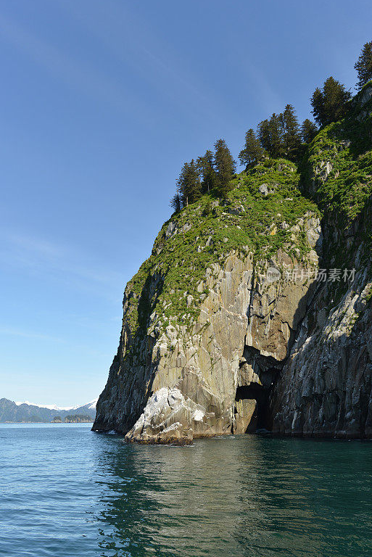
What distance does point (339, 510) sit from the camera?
603 inches

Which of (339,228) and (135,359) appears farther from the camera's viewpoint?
(135,359)

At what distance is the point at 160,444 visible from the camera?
46.3m

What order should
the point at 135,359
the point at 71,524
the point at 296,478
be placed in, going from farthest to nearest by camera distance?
the point at 135,359 → the point at 296,478 → the point at 71,524

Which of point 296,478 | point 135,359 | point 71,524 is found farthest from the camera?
point 135,359

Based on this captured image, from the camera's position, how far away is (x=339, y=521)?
14025 millimetres

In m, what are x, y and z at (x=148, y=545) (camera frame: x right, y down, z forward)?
(-1.30, 9.22, 12.70)

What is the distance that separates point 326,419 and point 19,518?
39163 mm

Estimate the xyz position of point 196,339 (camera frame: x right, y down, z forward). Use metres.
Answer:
(1.62, 9.56, 57.78)

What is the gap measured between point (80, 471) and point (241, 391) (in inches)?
1469

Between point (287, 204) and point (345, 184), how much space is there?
12.3 m

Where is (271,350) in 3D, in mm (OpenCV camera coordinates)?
(13996, 11783, 59737)

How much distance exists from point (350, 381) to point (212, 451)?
1838 cm

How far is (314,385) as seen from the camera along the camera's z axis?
48181 mm

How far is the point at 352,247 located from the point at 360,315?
1385 cm

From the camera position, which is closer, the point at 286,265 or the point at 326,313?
the point at 326,313

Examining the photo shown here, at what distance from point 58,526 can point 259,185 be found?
242ft

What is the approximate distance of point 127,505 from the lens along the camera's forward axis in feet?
59.5

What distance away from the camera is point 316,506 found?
16024 millimetres

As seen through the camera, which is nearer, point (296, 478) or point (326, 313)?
point (296, 478)

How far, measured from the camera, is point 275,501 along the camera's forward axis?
56.3ft

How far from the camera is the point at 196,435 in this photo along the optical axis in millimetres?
51937

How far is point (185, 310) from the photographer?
199 ft
